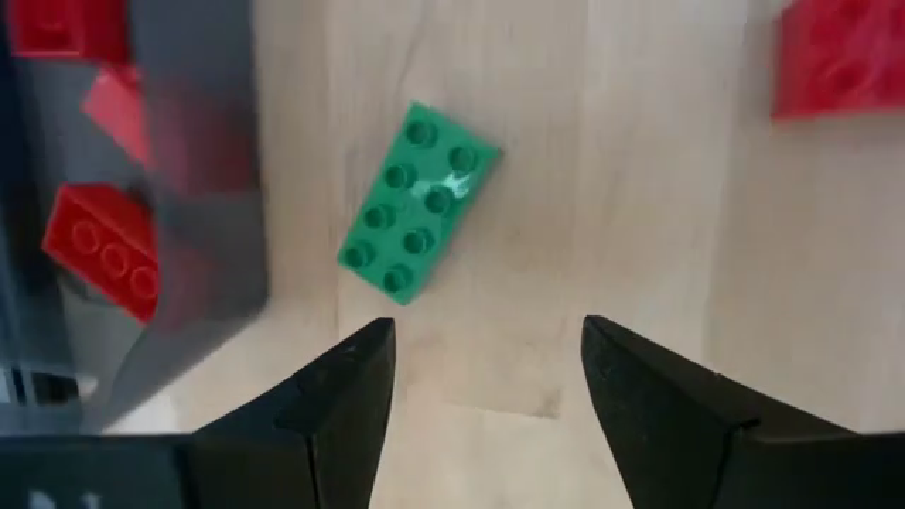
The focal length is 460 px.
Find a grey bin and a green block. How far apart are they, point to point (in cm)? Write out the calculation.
Grey bin: at (184, 212), depth ≈ 14.5 cm
Green block: at (420, 202), depth ≈ 14.8 cm
Difference in the image plane ≈ 7.5 cm
Depth difference = 14.8 - 14.5 = 0.3 cm
Total distance = √(difference in the image plane² + depth difference²) = √(7.5² + 0.3²) = 7.5 cm
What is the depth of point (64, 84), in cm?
20.2
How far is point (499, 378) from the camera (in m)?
0.177
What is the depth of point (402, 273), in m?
0.156
